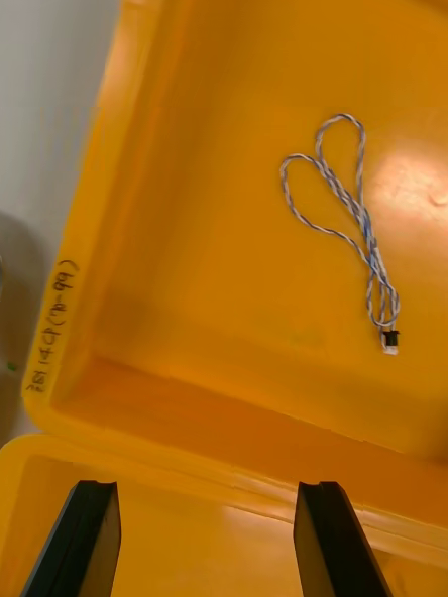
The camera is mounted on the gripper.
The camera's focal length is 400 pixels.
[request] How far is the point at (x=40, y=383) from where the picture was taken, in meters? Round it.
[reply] about 0.21 m
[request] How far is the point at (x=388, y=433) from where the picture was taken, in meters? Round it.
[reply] about 0.31 m
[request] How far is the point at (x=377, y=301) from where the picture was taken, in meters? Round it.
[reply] about 0.27 m
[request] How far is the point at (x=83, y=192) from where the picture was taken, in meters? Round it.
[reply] about 0.18 m
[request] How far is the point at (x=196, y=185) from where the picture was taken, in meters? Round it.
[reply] about 0.24 m
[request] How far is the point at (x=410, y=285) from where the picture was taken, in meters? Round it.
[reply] about 0.27 m
